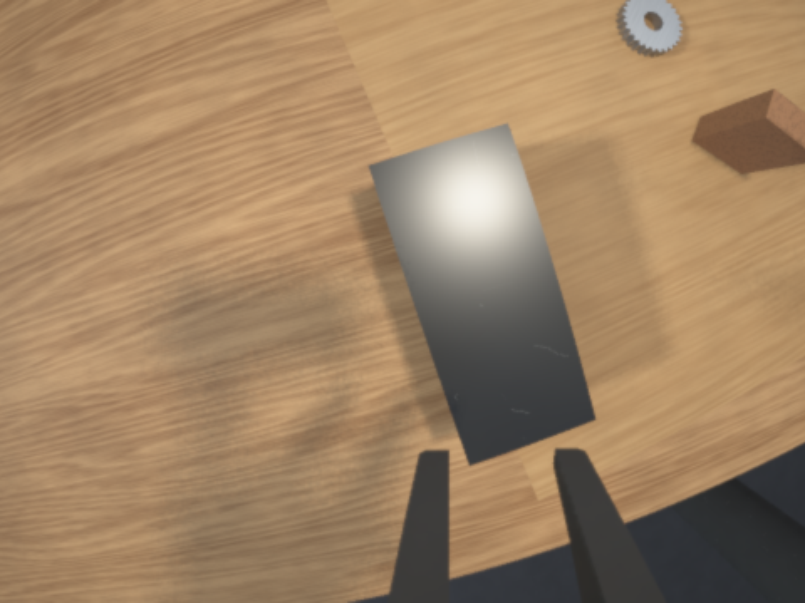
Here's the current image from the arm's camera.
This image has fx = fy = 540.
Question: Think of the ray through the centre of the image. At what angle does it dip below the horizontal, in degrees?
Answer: 84°.

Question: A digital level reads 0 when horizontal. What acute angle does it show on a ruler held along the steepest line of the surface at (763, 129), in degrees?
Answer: 90°.

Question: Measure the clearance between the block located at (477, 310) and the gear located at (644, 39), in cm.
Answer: 9.2 cm.

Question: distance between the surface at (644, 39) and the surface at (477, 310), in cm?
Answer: 15.7 cm.

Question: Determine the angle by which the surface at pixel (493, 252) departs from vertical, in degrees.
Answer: 90°.

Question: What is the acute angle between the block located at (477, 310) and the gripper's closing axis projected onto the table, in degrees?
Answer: 72°.

